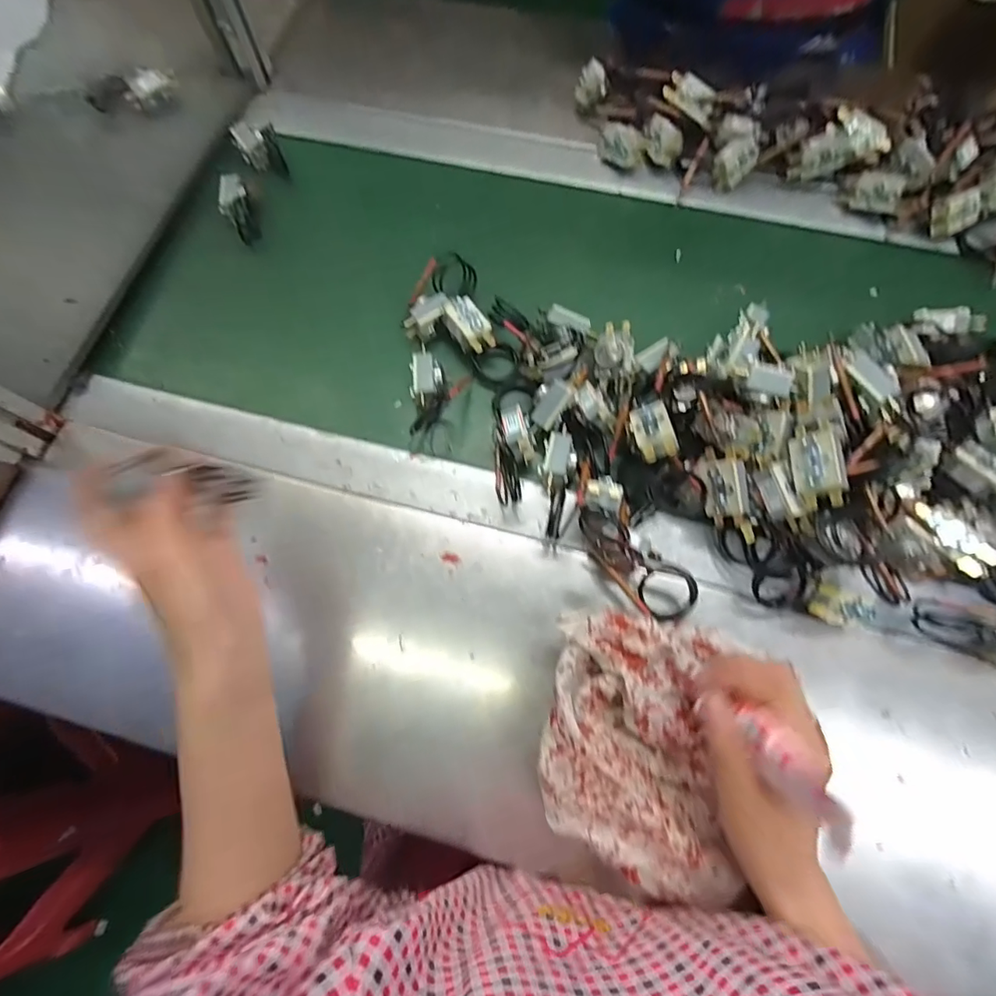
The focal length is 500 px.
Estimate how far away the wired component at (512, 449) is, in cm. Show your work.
Edges: (514, 403), (516, 505)
Actual size ≈ 8.5 cm
Size in the image = sqrt((516 - 514)^2 + (505 - 403)^2) = 102 px
Depth = focal length * actual size / size in the image = 500 * 8.5 / 102 = 41.7 cm
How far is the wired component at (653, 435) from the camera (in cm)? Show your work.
Edges: (642, 404), (662, 459)
Actual size ≈ 4.5 cm
Size in the image = sqrt((662 - 642)^2 + (459 - 404)^2) = 59 px
Depth = focal length * actual size / size in the image = 500 * 4.5 / 59 = 38.1 cm
